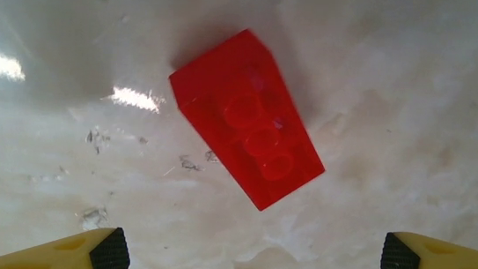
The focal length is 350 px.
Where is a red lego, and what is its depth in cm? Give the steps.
Position in the image: (246, 120)
Opposite edges: (209, 146), (291, 96)
Span in the image = √((291 - 209)² + (146 - 96)²) = 96 px
True span ≈ 3.1 cm
Depth = focal length × true span / span in the image = 350 × 3.1 / 96 = 11.3 cm
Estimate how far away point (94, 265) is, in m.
0.077
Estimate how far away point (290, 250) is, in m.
0.213
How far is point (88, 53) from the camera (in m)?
0.105
